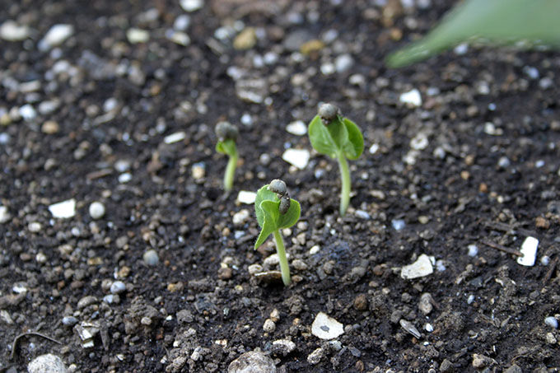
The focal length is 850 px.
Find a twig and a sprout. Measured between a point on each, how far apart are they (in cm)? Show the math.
Twig: pixel (27, 334), depth ≈ 23.9 cm
Sprout: pixel (337, 143), depth ≈ 24.5 cm
Gap in the image plane ≈ 10.2 cm
Depth gap = 24.5 − 23.9 = 0.6 cm
Distance = √(gap in the image plane² + depth gap²) = √(10.2² + 0.6²) = 10.2 cm
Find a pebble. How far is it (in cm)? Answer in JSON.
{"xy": [55, 36], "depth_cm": 34.2}
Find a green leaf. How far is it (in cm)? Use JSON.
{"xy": [273, 214], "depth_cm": 22.1}
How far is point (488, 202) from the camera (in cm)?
26.1
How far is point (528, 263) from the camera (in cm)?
24.2
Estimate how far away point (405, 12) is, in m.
0.338
